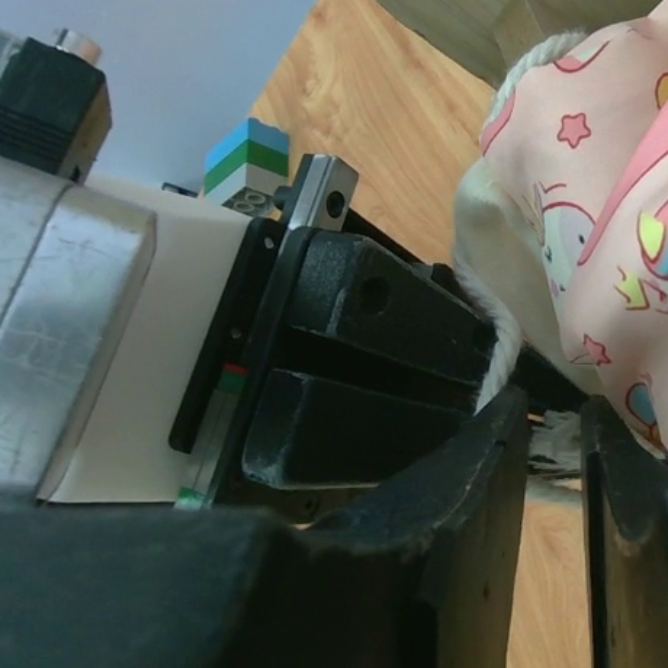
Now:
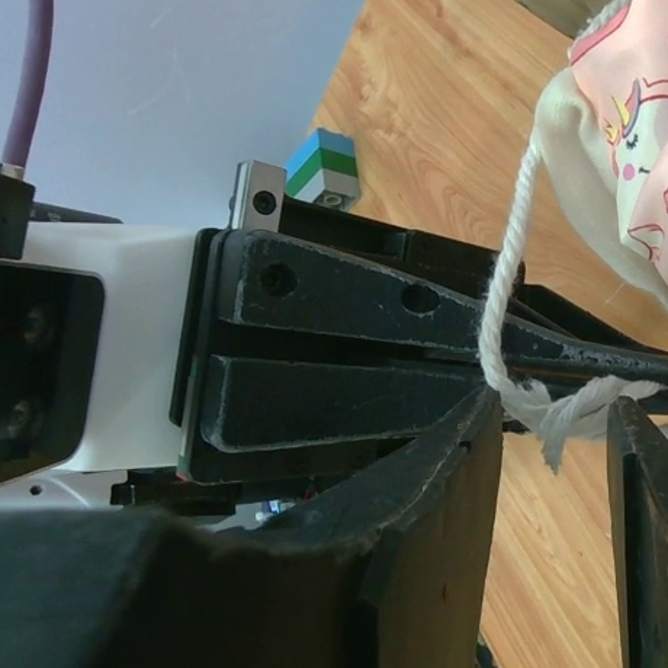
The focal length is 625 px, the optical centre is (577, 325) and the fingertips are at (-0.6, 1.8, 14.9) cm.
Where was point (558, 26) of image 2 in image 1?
[477, 72]
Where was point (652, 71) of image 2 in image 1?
[549, 172]
